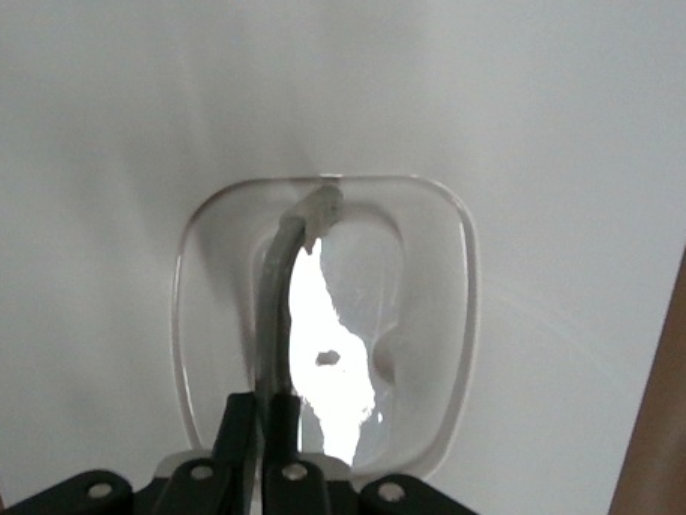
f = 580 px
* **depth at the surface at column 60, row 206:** 0.275 metres
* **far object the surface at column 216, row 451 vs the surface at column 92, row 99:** the surface at column 92, row 99
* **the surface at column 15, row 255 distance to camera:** 0.284 metres
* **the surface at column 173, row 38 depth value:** 0.250 metres
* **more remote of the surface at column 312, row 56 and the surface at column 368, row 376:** the surface at column 368, row 376
